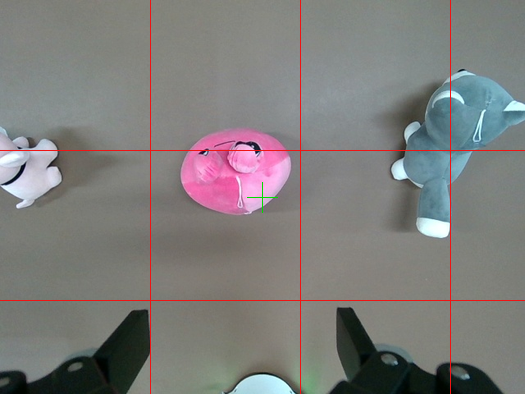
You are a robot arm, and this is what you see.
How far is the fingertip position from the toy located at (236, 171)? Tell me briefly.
Around 0.33 m to the toy located at (236, 171).
